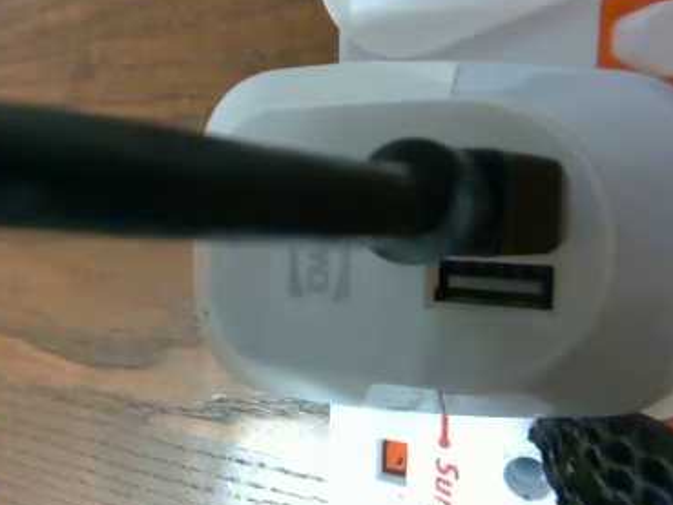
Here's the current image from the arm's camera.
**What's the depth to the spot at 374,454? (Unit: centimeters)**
11.6 centimeters

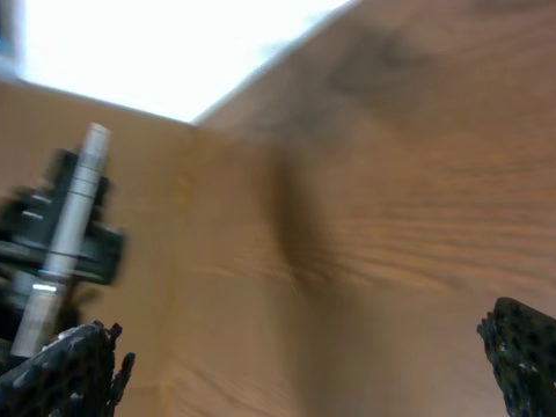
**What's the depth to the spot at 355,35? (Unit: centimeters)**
45.4 centimeters

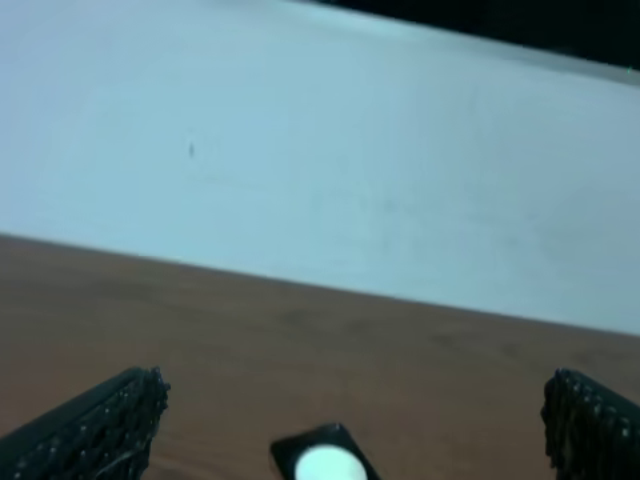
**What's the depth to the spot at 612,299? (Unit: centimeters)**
63.5 centimeters

